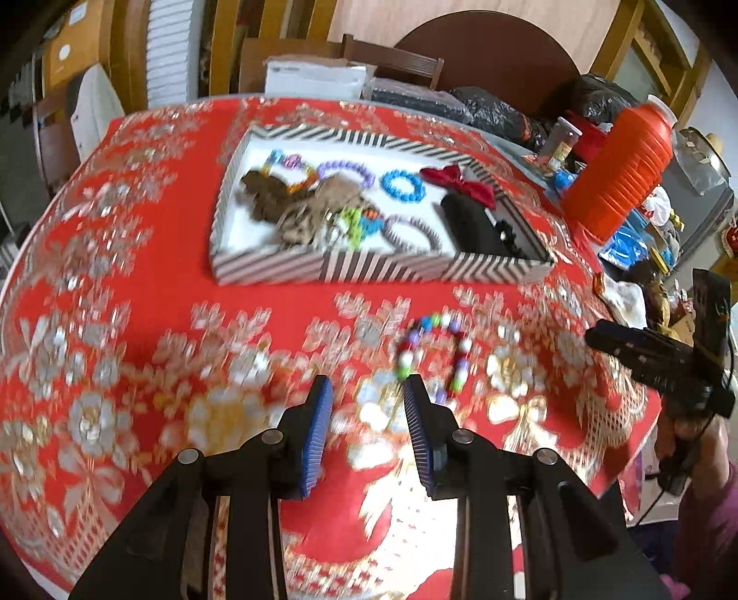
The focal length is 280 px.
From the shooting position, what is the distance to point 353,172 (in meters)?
0.32

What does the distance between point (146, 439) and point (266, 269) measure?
0.461 ft

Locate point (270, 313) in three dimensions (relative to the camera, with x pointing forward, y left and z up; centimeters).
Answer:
(19.1, 6.9, -0.2)

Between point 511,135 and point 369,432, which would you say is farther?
point 511,135

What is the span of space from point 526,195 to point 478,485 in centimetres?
53.7

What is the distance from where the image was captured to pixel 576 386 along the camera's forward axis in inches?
8.79

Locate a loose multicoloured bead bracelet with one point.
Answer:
(433, 355)

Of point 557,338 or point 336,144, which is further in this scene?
point 336,144

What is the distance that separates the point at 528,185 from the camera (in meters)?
0.47

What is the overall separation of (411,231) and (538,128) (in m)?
1.05

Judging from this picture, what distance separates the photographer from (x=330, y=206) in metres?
0.24

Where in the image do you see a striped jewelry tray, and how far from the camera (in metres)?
[377,267], 0.209 metres

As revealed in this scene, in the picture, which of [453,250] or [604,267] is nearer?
[453,250]

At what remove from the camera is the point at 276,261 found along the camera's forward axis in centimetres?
18.2

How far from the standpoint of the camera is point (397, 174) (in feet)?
1.09

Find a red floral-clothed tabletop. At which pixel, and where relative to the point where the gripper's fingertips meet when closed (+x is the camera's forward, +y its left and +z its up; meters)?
(139,323), offset (0.025, 0.167, 0.025)

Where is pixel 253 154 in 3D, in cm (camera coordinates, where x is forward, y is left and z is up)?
(29.3, 14.3, 19.2)

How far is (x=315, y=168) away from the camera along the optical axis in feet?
0.99

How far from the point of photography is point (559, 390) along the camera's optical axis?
21.4 cm

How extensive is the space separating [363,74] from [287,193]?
581mm
